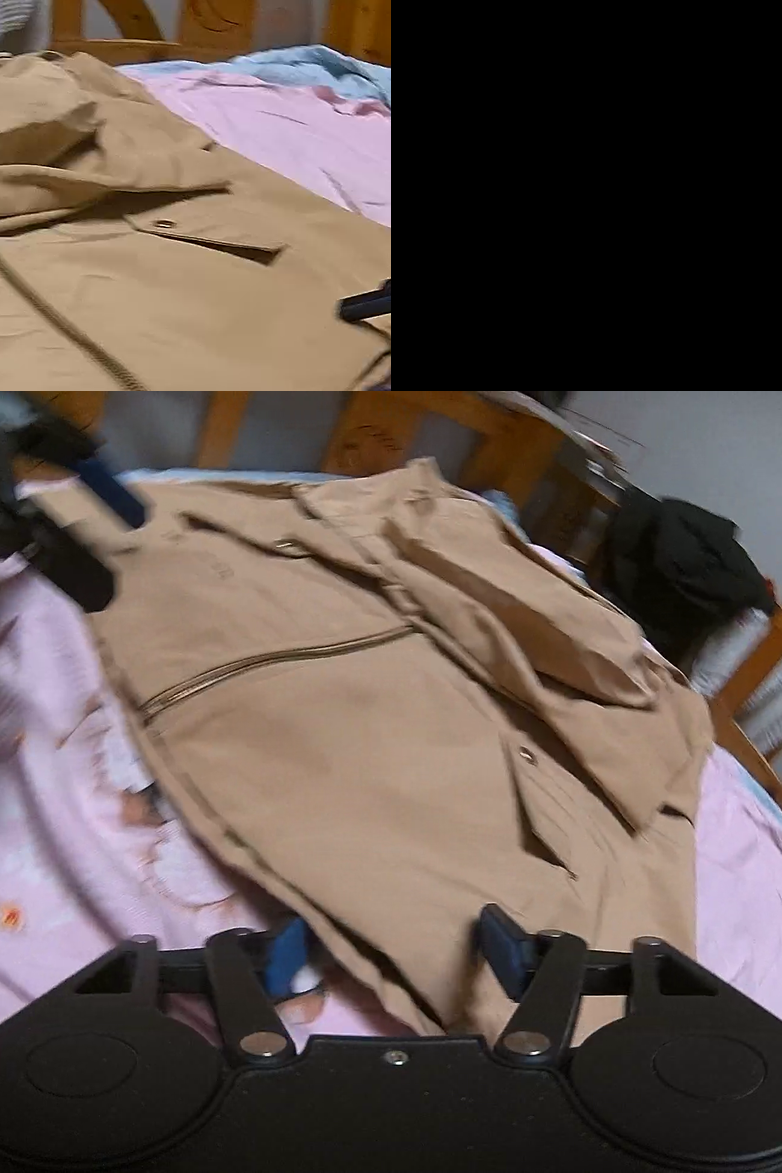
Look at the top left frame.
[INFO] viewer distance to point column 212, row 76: 70 centimetres
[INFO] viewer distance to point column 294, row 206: 43 centimetres
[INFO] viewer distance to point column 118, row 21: 112 centimetres
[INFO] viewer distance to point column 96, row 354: 23 centimetres
